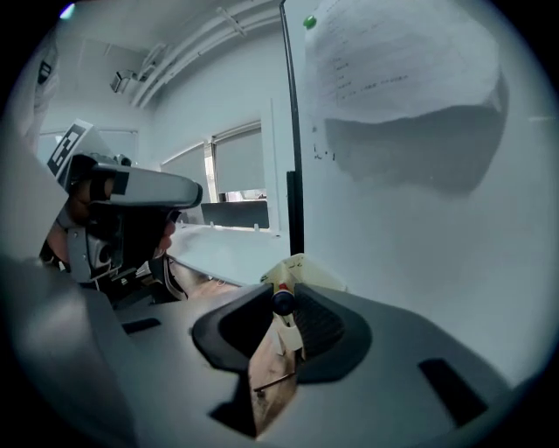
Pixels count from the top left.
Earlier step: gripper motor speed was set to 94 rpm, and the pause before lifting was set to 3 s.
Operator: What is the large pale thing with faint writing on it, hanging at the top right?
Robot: A sheet of paper
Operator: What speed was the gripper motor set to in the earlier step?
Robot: The gripper motor speed was set to 94 rpm.
Operator: Now determine: the spot at pixel <310, 147> or the spot located at <300, 268>, which is farther from the camera?
Robot: That's the spot located at <300, 268>.
Operator: From this vantage point, how far off is the spot at pixel <322, 172>?
Robot: About 18.3 cm.
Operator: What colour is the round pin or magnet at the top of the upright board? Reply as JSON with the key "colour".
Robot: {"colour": "green"}
Operator: For the spot at pixel <200, 119> and the spot at pixel <302, 193>, how much farther from the camera is the first?
Robot: By about 93.2 cm.
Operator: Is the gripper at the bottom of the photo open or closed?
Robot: Closed or nearly closed
Operator: From this vantage point, how far off is the spot at pixel <196, 292>?
Robot: I'd estimate 122.6 cm.
